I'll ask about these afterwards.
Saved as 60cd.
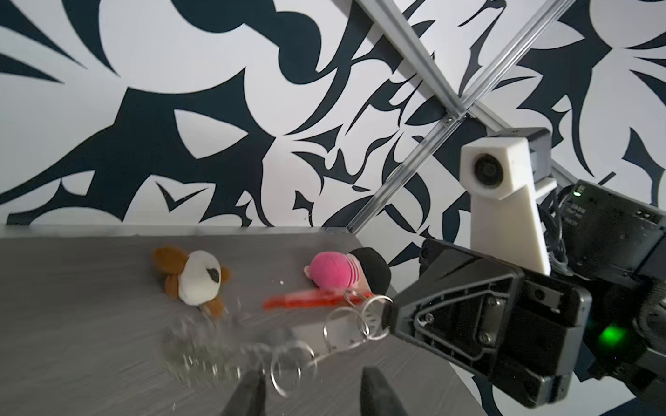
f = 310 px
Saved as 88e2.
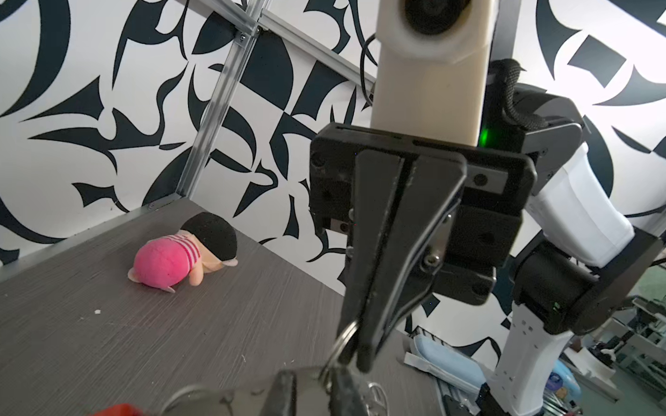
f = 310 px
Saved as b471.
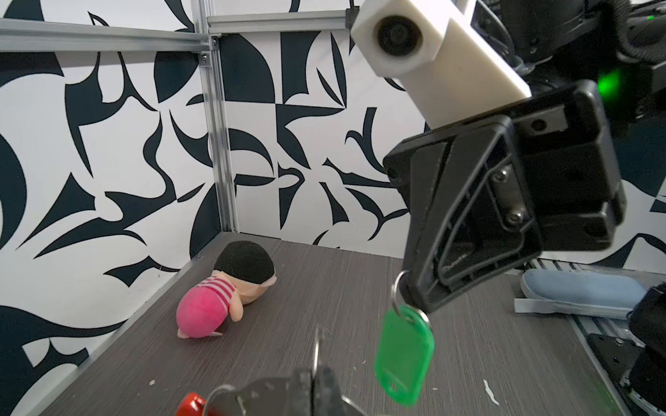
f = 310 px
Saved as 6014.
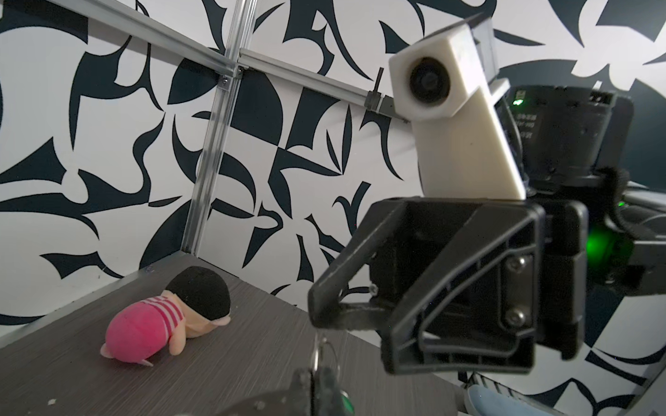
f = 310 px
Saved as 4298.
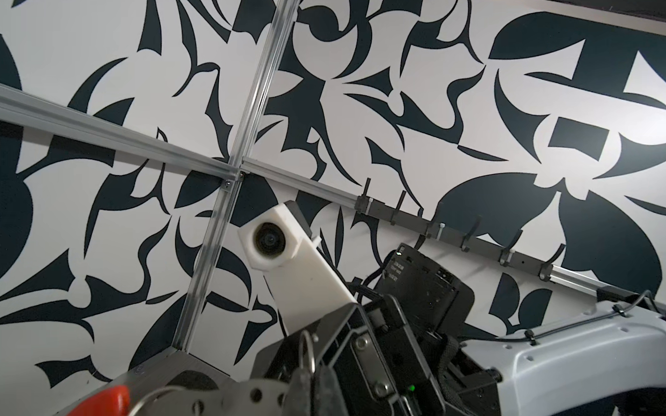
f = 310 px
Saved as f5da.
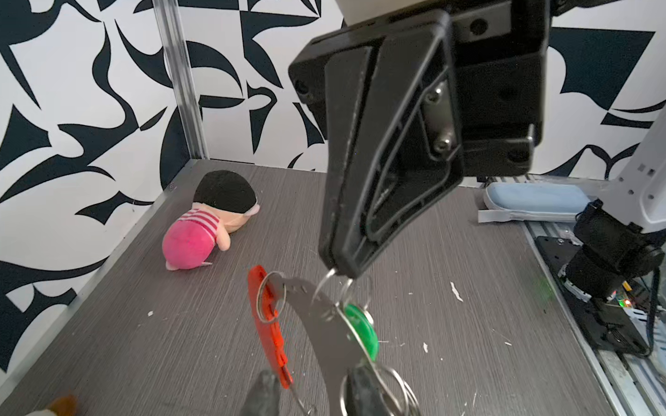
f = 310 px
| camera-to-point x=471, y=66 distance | 0.123 meters. |
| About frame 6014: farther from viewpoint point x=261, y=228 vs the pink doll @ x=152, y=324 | Point x=261, y=228. |
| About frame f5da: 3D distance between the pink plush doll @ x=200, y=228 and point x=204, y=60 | 0.402 meters. |
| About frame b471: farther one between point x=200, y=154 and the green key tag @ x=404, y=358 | Point x=200, y=154. |
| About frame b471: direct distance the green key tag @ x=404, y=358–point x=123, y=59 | 0.600 meters. |
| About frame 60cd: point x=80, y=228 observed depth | 0.384 meters. |
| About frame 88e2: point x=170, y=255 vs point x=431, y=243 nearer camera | Point x=431, y=243. |
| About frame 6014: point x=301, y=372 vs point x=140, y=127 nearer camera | Point x=301, y=372. |
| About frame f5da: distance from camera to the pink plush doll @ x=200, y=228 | 0.477 meters. |
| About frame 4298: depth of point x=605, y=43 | 0.683 meters. |
